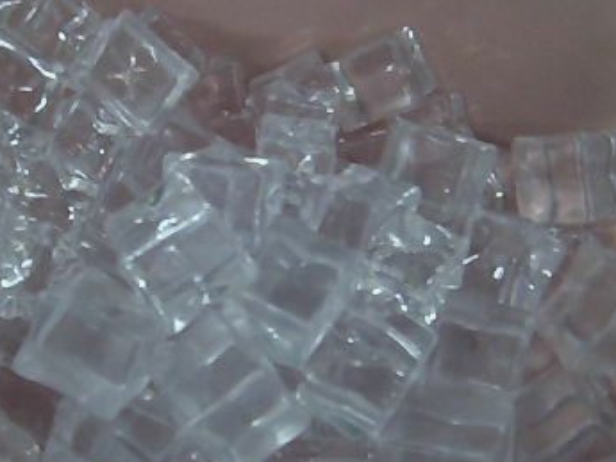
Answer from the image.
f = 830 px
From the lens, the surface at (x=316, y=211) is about 194 millimeters away.
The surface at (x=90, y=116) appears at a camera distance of 195 millimeters.
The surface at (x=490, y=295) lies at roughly 198 millimeters from the camera.
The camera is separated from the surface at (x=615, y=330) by 194 millimeters.
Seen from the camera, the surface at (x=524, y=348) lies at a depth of 185 millimeters.
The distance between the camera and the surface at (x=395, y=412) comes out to 177 millimeters.
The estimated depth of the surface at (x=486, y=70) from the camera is 232 millimeters.
